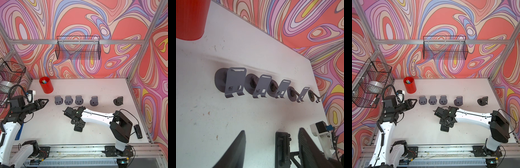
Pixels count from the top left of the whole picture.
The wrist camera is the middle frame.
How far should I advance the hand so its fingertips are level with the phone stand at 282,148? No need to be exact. 15 cm or so.
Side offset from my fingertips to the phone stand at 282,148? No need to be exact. Should be 5 cm to the right.
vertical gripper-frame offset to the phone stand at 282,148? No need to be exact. Approximately 28 cm down.
